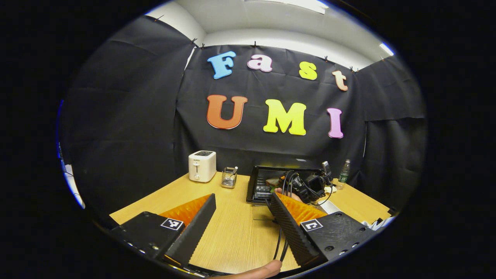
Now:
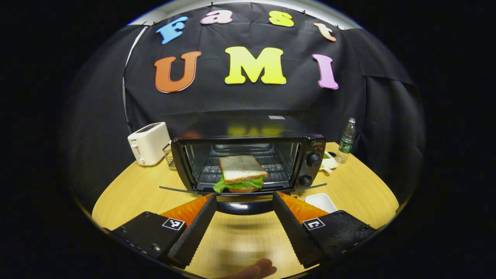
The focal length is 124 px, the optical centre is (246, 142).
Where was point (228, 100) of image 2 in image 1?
[264, 144]
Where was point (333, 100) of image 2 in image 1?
[339, 146]
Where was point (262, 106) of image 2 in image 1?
[287, 151]
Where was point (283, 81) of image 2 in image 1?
[304, 133]
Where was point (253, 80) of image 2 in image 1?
[283, 130]
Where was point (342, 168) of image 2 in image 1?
[340, 192]
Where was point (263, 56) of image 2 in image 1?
[292, 111]
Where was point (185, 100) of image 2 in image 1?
[232, 138]
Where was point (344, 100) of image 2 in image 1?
[348, 145]
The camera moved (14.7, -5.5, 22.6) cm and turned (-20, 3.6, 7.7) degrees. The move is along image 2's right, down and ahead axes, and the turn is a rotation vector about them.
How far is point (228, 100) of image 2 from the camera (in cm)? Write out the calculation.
Match in image 1: (264, 144)
Lens distortion: too large to triangulate
Depth ≈ 59.5 cm
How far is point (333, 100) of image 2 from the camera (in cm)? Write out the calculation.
Match in image 1: (339, 146)
Lens distortion: too large to triangulate
Depth ≈ 59.0 cm
